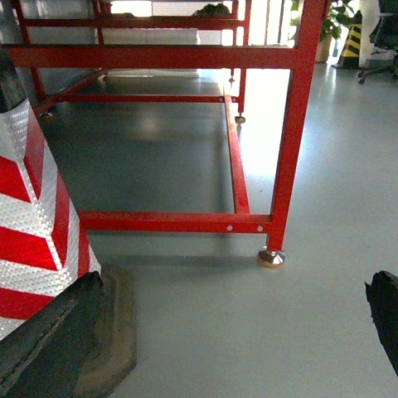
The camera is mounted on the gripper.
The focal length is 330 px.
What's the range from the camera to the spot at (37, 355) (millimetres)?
67 mm.
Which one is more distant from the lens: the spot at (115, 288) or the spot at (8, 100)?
The spot at (115, 288).
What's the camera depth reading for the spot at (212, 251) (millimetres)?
1014 mm.
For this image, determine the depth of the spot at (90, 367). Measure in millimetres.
654 mm.
